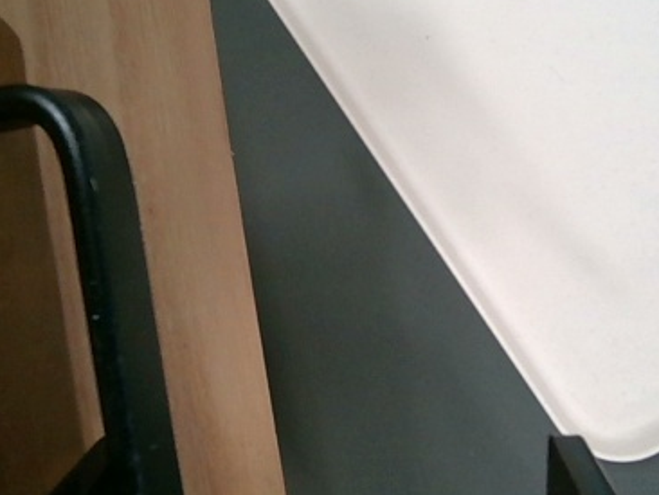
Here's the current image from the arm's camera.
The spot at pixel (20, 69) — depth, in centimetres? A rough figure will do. Roughly 16 centimetres
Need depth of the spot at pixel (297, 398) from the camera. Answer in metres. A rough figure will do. Roughly 0.44 metres
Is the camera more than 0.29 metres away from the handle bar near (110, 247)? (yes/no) No
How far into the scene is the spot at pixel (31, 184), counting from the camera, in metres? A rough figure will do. Roughly 0.16 metres
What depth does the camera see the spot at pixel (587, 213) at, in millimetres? Roughly 351 millimetres
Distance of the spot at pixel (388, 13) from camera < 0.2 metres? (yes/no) No
